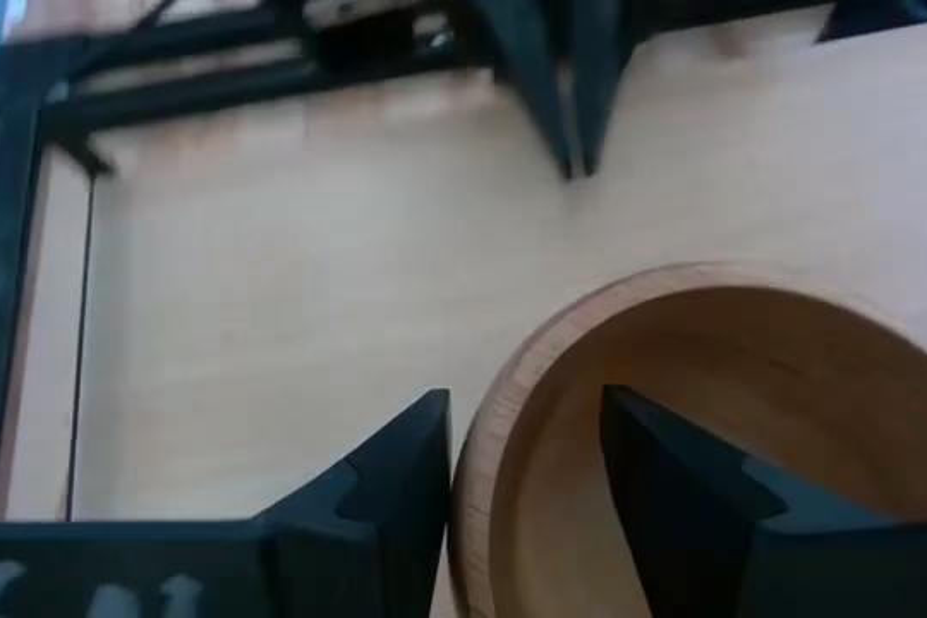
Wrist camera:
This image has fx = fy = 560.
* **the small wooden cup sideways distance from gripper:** 2.8 inches to the right
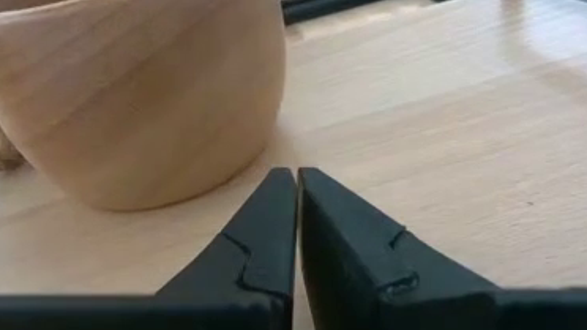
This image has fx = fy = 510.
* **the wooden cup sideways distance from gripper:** 1.7 inches to the left
